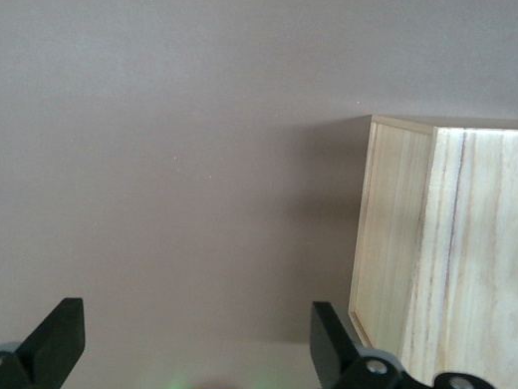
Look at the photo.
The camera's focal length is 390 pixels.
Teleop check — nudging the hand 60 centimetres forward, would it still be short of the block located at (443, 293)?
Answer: No
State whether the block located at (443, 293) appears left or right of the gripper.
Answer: right
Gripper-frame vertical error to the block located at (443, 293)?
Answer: Down: 9.2 centimetres
